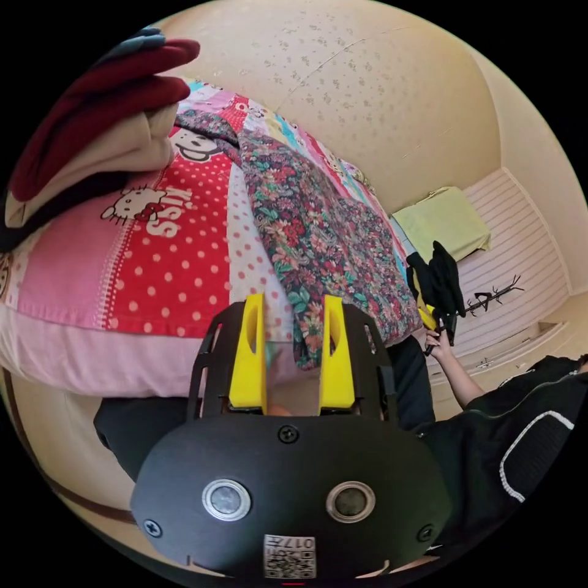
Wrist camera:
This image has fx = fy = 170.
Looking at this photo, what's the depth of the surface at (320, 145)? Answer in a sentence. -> From the lens, the surface at (320, 145) is about 1.238 m away.
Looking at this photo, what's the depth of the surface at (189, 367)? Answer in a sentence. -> From the lens, the surface at (189, 367) is about 0.149 m away.
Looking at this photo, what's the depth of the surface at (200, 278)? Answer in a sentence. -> From the lens, the surface at (200, 278) is about 0.174 m away.
